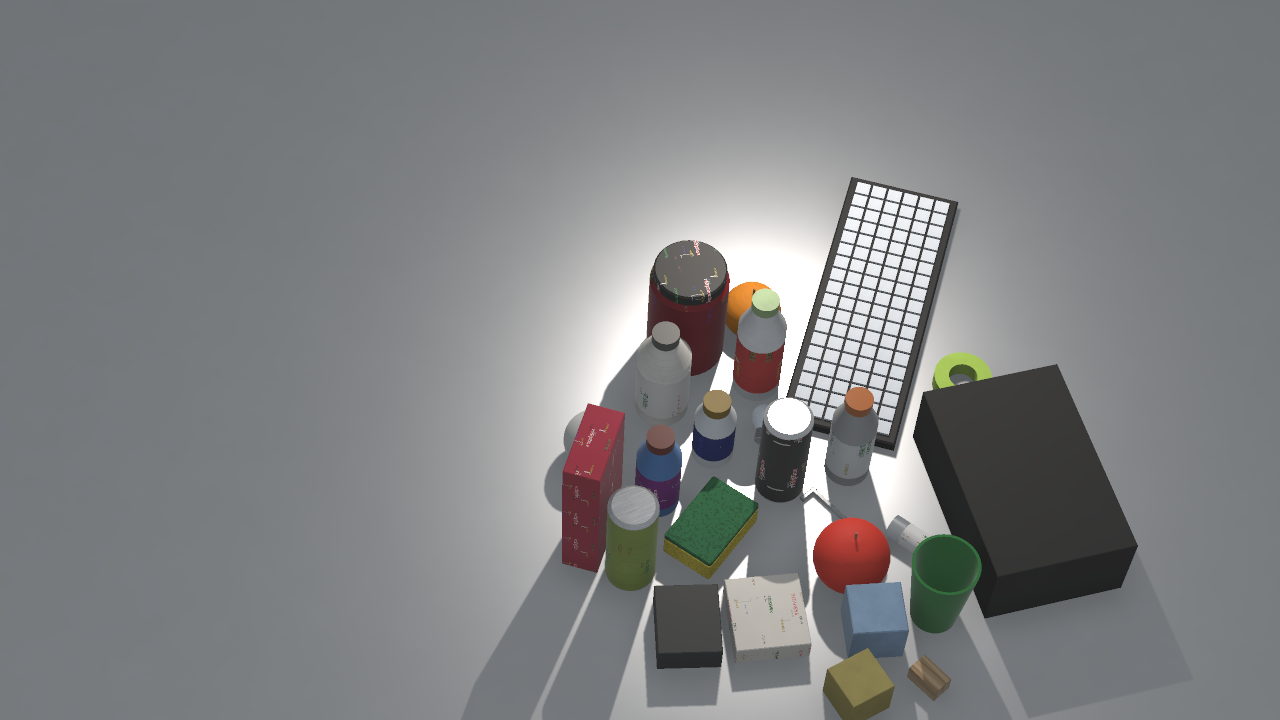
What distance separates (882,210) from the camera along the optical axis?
2.727m

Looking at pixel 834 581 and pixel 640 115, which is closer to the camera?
pixel 834 581

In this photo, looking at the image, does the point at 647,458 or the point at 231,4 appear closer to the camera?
the point at 647,458

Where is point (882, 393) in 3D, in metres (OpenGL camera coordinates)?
(0.270, -0.037, -2.578)

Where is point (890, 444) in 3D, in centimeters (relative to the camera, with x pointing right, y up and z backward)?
(27.5, -9.3, -254.2)

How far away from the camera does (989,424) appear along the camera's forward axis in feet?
8.099

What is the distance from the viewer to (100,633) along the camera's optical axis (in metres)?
2.394

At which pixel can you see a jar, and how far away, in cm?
[691,298], 247.9 cm

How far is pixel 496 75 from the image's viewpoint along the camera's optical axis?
284.8 cm

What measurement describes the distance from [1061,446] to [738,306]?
1.289ft

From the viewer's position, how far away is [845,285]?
2659 millimetres

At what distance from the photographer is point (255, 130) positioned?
2.786 m

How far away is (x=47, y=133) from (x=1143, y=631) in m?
1.399

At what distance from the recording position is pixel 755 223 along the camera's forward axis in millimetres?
2728

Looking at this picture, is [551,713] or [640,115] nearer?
[551,713]

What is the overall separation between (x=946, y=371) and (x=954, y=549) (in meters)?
0.276

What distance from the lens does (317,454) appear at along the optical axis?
252.7 cm

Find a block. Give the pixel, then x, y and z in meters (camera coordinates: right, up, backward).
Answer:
(929, 677), at (0.296, -0.325, -2.371)

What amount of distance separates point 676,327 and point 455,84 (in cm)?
54.4
